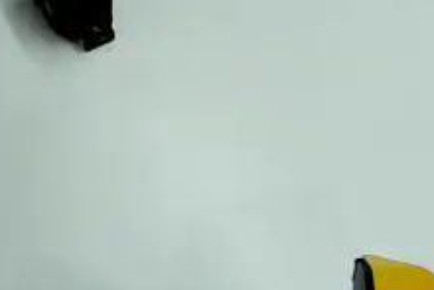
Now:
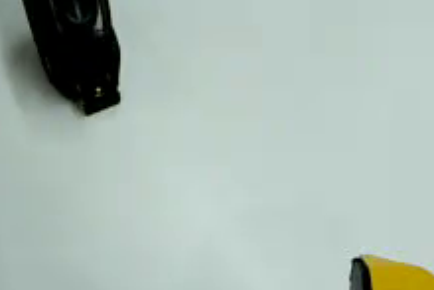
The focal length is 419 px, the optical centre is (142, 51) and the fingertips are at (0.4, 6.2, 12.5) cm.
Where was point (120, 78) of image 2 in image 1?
[113, 18]
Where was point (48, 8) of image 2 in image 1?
out of view
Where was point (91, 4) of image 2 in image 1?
out of view
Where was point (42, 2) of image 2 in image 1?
out of view
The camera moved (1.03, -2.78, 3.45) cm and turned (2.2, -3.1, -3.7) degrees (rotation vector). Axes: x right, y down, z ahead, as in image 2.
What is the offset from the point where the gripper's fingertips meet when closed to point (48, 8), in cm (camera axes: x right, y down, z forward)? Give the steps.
In image 1: out of view, so can't triangulate
Depth ≈ 23.3 cm
Right of the camera ≈ -5.4 cm
Down from the camera ≈ -2.4 cm
From the fingertips = (right, down, depth) − fingertips = (-5.4, -2.4, 23.3) − (0.4, 6.2, 12.5) = (-5.8, -8.6, 10.8) cm
Between the fingers? no
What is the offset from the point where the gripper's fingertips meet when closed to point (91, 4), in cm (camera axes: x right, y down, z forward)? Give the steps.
In image 1: out of view, so can't triangulate
Depth ≈ 23.5 cm
Right of the camera = (x − centre x) × depth ÷ focal length = (91 − 142) × 23.5 ÷ 419 = -2.9 cm
Down from the camera = (y − centre y) × depth ÷ focal length = (4 − 51) × 23.5 ÷ 419 = -2.6 cm
From the fingertips = (right, down, depth) − fingertips = (-2.9, -2.6, 23.5) − (0.4, 6.2, 12.5) = (-3.3, -8.8, 11.0) cm
Between the fingers? no
